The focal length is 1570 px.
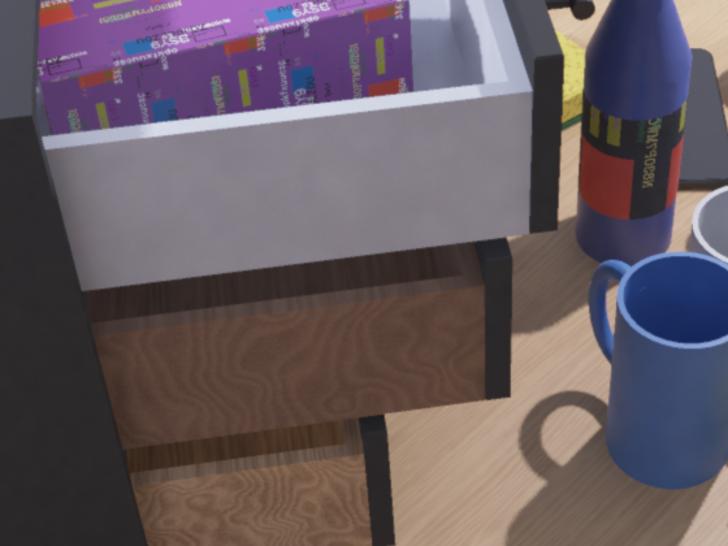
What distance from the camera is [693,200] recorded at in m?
0.994

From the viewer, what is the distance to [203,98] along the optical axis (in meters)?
0.677

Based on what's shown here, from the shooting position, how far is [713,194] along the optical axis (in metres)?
0.874

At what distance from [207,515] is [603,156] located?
0.313 m

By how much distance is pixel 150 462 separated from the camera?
0.852 m

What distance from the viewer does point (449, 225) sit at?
0.656 meters

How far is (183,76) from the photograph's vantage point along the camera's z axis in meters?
0.666

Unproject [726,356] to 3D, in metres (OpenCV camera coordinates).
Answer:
(0.178, 0.041, 0.766)

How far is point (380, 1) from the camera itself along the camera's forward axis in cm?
67.5

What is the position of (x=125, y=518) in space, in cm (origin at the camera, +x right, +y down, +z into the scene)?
(-11.2, 11.6, 74.1)

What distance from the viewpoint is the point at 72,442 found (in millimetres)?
699

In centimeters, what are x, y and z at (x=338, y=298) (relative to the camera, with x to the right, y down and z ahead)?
(-1.1, 1.1, 68.3)

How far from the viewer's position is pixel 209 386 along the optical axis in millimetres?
707
